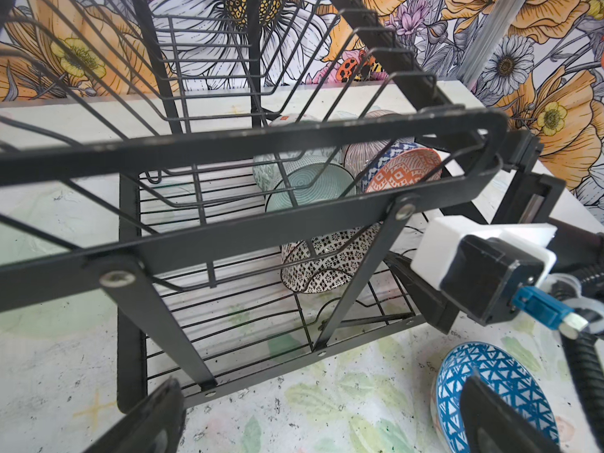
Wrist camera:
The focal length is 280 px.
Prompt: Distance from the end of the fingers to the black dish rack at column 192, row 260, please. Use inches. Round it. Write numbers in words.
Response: Two inches.

